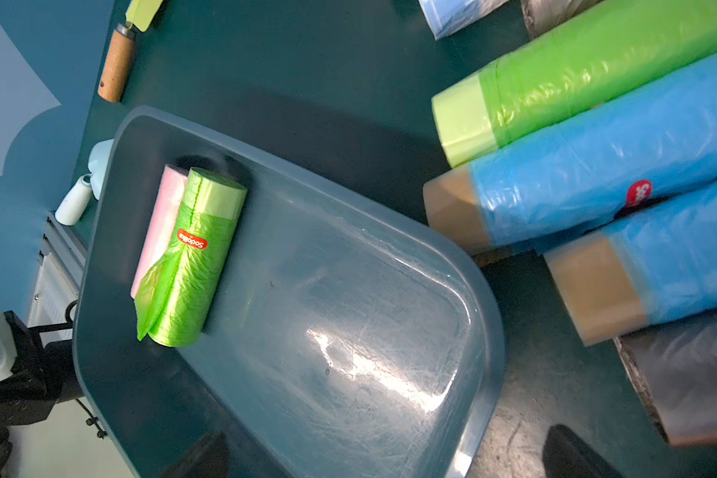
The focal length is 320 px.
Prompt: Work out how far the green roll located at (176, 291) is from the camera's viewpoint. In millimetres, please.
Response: 276 millimetres.

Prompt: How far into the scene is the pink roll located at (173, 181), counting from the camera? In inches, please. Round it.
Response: 11 inches.

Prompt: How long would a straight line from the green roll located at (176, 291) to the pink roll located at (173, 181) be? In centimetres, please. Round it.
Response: 9 centimetres.

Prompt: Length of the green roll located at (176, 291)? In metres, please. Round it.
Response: 0.15 metres.

